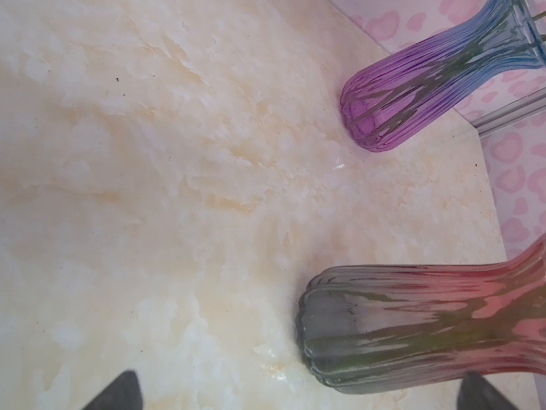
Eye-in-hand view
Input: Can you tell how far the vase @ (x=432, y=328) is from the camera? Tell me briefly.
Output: I'd say 23.5 cm.
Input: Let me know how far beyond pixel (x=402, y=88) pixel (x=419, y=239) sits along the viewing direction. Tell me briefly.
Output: Estimated 9.9 cm.
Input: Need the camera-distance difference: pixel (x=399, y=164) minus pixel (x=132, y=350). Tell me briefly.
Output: It's 28.4 cm deeper.
